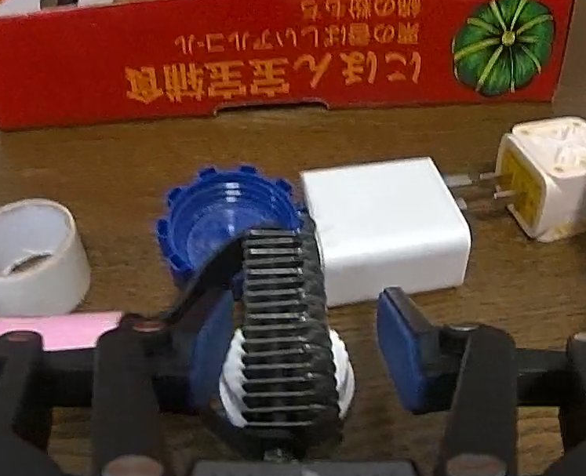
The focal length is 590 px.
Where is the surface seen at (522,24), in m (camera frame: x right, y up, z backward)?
(0.118, 0.107, -0.269)

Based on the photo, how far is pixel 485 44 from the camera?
10.92 inches

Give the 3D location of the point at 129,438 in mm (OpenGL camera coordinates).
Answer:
(-21, -26, -70)

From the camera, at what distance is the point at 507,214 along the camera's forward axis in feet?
0.766

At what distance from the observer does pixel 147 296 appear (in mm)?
212

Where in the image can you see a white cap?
(346,381)

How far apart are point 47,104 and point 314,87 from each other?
0.145 metres

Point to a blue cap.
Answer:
(224, 224)

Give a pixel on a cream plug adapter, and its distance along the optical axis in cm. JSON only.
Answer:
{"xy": [558, 186], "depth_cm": 20.2}

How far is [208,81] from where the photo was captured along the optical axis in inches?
11.32

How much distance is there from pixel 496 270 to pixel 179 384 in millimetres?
150

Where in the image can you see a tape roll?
(27, 256)

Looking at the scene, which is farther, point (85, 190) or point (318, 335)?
point (85, 190)

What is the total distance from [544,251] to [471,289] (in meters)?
0.039

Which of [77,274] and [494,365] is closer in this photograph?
[494,365]

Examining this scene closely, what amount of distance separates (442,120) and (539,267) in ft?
0.362

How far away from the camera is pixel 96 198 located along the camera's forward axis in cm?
25.7

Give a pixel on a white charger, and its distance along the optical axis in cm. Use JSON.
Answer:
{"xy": [383, 228], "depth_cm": 19.0}

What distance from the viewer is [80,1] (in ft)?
1.285

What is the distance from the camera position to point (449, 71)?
11.36 inches

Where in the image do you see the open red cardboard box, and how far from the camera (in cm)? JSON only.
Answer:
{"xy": [271, 56], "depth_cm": 27.9}

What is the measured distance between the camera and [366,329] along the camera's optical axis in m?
0.193

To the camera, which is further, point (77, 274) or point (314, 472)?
point (77, 274)
